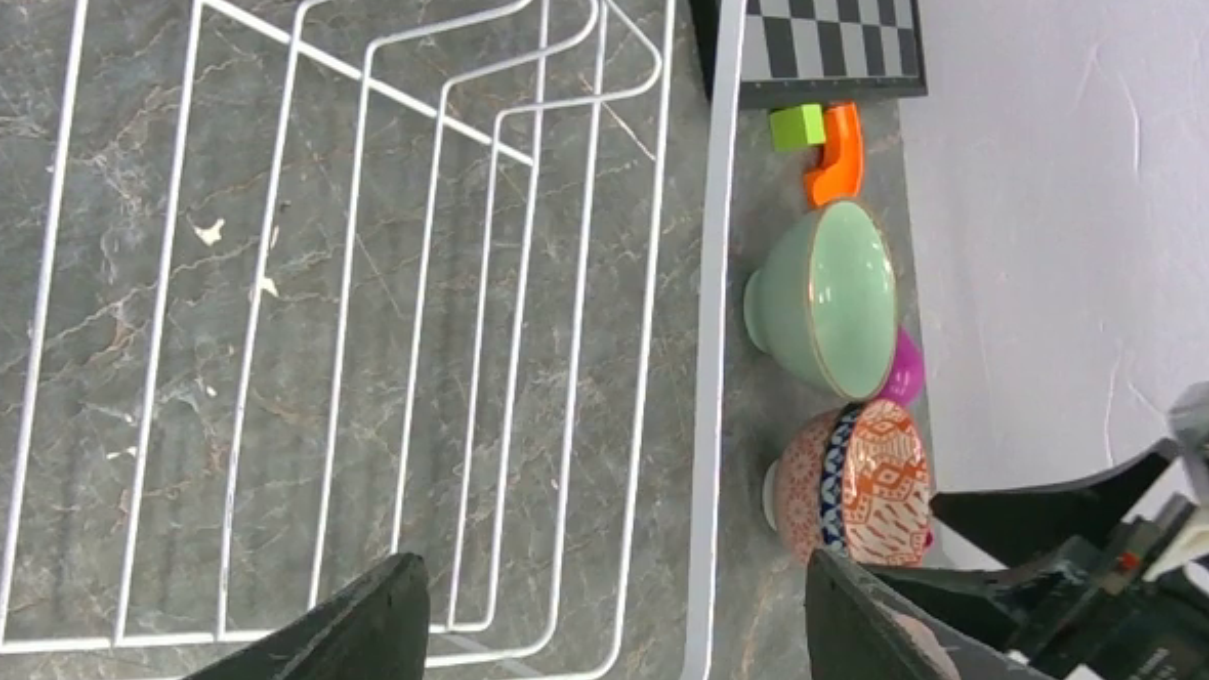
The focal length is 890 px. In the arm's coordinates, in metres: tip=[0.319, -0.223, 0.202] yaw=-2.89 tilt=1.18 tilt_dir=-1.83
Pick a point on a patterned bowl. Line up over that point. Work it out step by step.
Patterned bowl: pixel (849, 476)
Going straight down, the gripper lands at: (150, 544)
Error right in the image ≈ 0.341 m
Error up in the image ≈ 0.026 m
Image right, in the arm's axes = (cos(yaw), sin(yaw)) = (cos(-2.89), sin(-2.89)) = (-0.969, -0.249)
Image up, in the arm's axes = (-sin(yaw), cos(yaw)) = (0.249, -0.969)
Move = error right × image right + error up × image up = 0.341 × (-0.969, -0.249) + 0.026 × (0.249, -0.969) = (-0.324, -0.110) m
New position = tip + move = (0.319, -0.223) + (-0.324, -0.110) = (-0.005, -0.333) m
Length of the move = √((-0.324)² + (-0.110)²) = 0.342 m
Lined up before moving (within 0.02 m)? 0.342 ≥ 0.02, so no
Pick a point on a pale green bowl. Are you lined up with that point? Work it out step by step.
Pale green bowl: pixel (806, 300)
Going straight down, the gripper lands at: (150, 544)
Error right in the image ≈ 0.309 m
Error up in the image ≈ 0.120 m
Image right, in the arm's axes = (cos(yaw), sin(yaw)) = (cos(-2.89), sin(-2.89)) = (-0.969, -0.249)
Image up, in the arm's axes = (-sin(yaw), cos(yaw)) = (0.249, -0.969)
Move = error right × image right + error up × image up = 0.309 × (-0.969, -0.249) + 0.120 × (0.249, -0.969) = (-0.270, -0.193) m
New position = tip + move = (0.319, -0.223) + (-0.270, -0.193) = (0.049, -0.416) m
Length of the move = √((-0.270)² + (-0.193)²) = 0.332 m
Lined up (within 0.02 m)? 0.332 ≥ 0.02, so no
